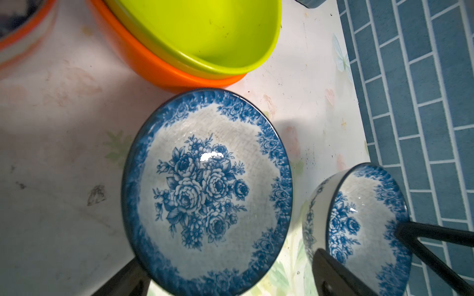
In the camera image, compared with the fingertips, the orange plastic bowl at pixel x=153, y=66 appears higher.
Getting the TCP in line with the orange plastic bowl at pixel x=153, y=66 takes 0.042 m to the left and 0.089 m up.
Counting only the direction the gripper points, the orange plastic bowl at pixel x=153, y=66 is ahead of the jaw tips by 0.038 m.
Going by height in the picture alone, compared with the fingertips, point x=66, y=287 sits lower.
